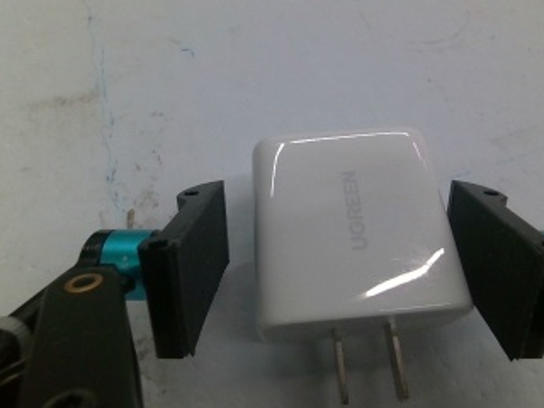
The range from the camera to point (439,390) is 0.091 m.
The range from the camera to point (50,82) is 0.157 m.
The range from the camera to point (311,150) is 0.096 m.
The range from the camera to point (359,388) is 0.093 m.
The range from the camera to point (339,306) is 0.075 m.
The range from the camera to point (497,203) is 0.080 m.
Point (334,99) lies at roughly 0.141 m from the camera.
